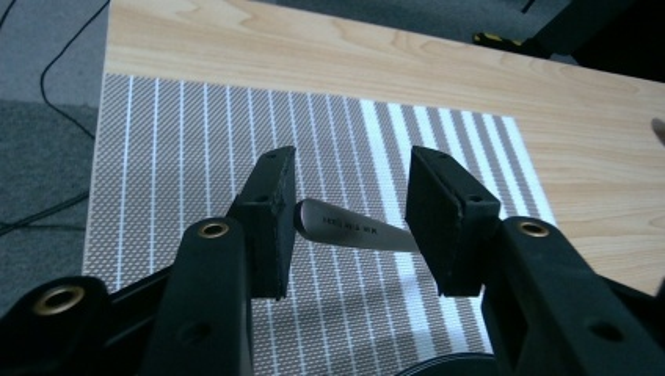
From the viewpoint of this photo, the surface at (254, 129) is 20.0 cm away.
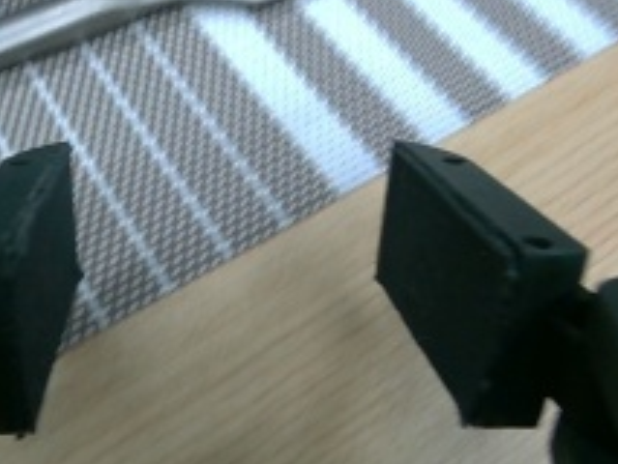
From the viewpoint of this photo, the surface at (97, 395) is 10.0 cm away.
